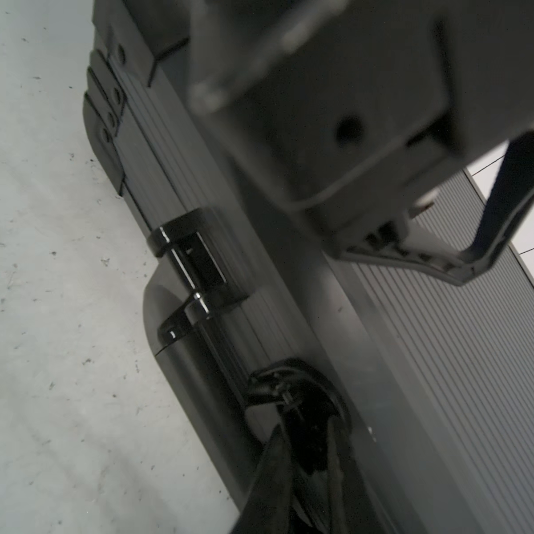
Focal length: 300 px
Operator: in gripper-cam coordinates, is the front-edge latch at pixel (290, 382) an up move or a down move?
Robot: up
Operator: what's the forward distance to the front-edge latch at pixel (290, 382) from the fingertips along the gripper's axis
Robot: 0.7 centimeters
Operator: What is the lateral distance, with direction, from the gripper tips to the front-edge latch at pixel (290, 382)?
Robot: 0.7 centimeters to the left
